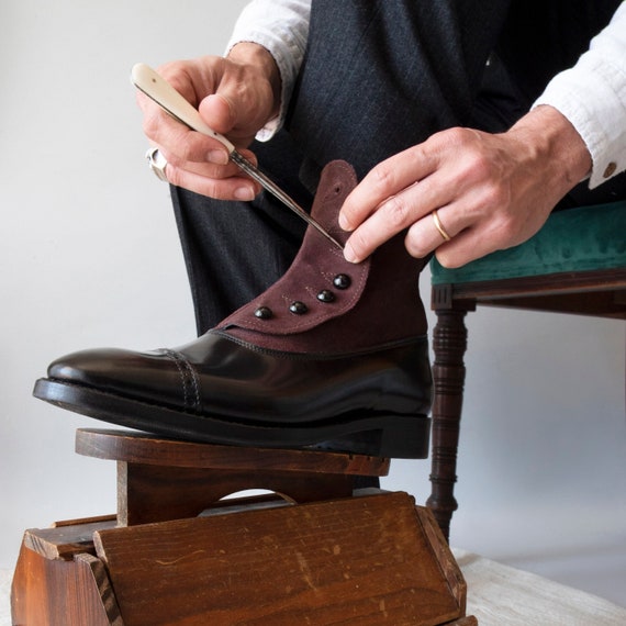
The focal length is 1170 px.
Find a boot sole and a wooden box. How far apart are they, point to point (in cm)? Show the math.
Boot sole: pixel (250, 434), depth ≈ 87.2 cm
Wooden box: pixel (246, 568), depth ≈ 85.6 cm
Difference across the image ≈ 9.6 cm
Depth difference = 87.2 − 85.6 = 1.6 cm
Total distance = √(difference across the image² + depth difference²) = √(9.6² + 1.6²) = 9.7 cm
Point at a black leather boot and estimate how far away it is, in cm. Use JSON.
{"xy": [284, 359], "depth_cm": 90.6}
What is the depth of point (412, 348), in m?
0.98
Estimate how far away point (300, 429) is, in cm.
90.1
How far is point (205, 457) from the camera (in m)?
0.87
